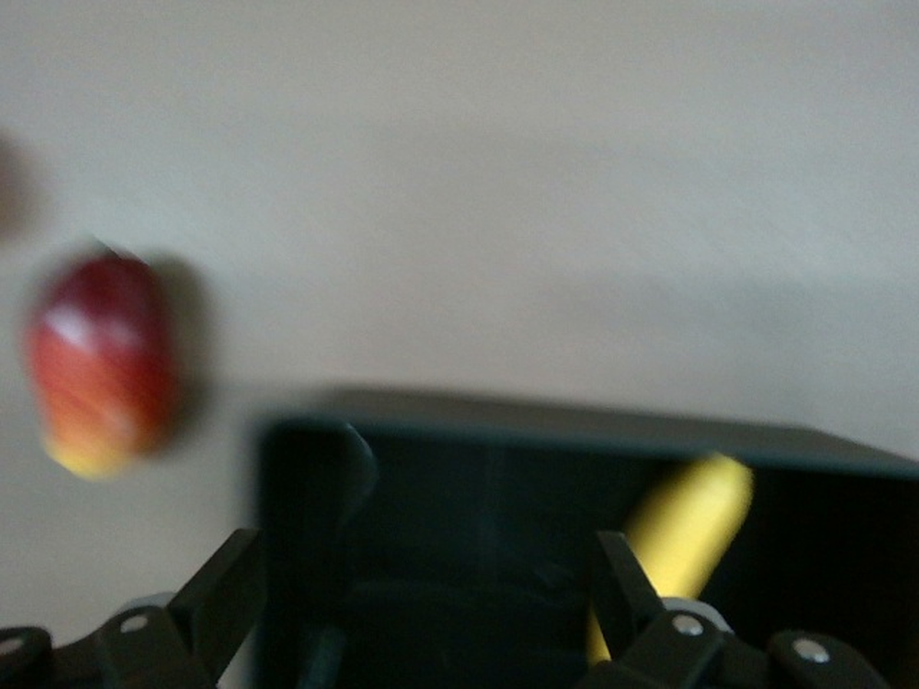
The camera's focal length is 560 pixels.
How long is the red-and-yellow mango-like fruit physically? 4.1 inches.
Compute the depth of the red-and-yellow mango-like fruit in camera coordinates. 10.4 inches.
